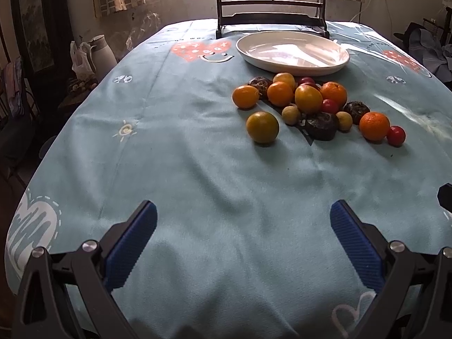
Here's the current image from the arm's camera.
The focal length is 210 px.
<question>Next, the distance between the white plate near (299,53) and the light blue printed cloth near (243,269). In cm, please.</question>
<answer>Roughly 46.1 cm.</answer>
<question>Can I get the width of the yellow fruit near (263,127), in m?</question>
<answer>I'd estimate 0.039 m.</answer>
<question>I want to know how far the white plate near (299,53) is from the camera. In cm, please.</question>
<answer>Depth: 46.5 cm.</answer>
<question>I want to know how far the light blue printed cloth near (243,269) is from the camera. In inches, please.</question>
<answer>5.8 in or so.</answer>
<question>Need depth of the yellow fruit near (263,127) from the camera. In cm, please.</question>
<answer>Approximately 24.7 cm.</answer>
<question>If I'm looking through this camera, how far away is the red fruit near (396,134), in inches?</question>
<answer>It's roughly 9.5 in from the lens.</answer>
